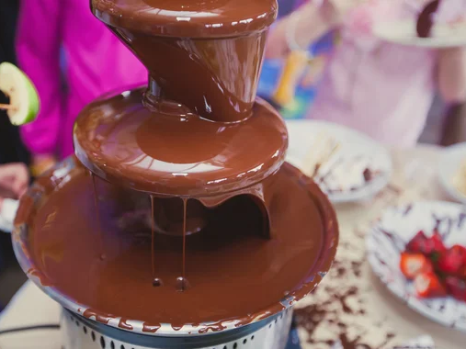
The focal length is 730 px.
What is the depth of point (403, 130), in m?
1.453
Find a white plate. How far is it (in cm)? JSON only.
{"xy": [433, 41], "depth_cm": 114.0}
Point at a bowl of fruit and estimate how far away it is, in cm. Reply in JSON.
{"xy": [436, 261], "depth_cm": 90.4}
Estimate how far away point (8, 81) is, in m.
0.663
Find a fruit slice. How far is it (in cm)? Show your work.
Pixel: (18, 94)
Edges: (5, 62), (29, 121)
Size in pixels = sqrt((29 - 5)**2 + (121 - 62)**2) = 64 px
True size ~ 5.7 cm
Distance = focal length * true size / size in pixels = 730 * 5.7 / 64 = 65.0 cm
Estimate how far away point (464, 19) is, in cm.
125.3
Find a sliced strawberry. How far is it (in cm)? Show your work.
Pixel: (414, 264)
Edges: (400, 264), (431, 264)
Size in pixels = 431 - 400 = 31 px
True size ~ 3.9 cm
Distance = focal length * true size / size in pixels = 730 * 3.9 / 31 = 91.8 cm
